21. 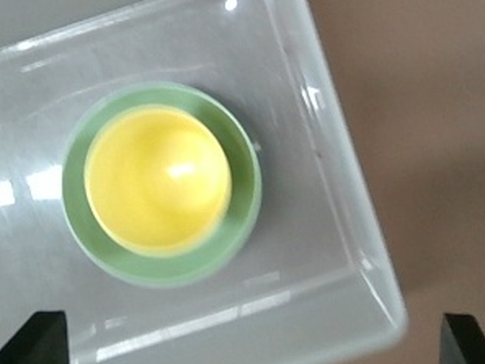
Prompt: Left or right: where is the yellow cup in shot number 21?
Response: left

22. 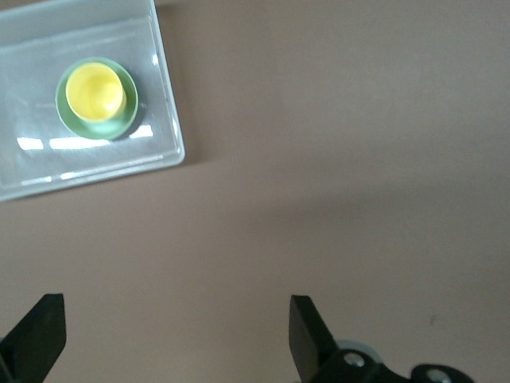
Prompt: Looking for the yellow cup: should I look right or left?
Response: left

